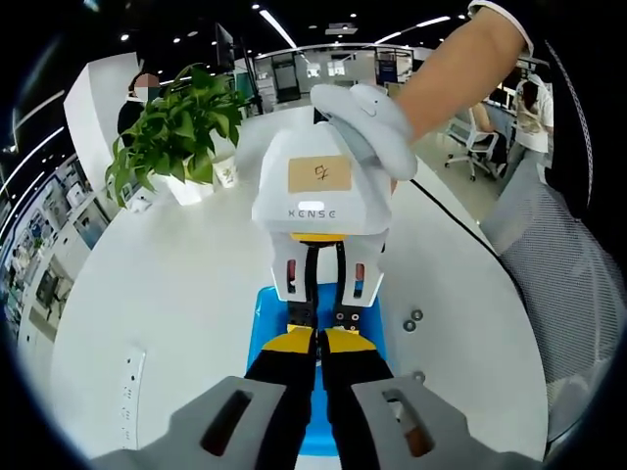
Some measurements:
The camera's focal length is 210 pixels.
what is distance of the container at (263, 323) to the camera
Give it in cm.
19.1

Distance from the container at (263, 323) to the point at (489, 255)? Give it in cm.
34.5

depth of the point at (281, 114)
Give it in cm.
121.9

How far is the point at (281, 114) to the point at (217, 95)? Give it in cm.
103.7

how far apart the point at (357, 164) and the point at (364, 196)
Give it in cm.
1.4

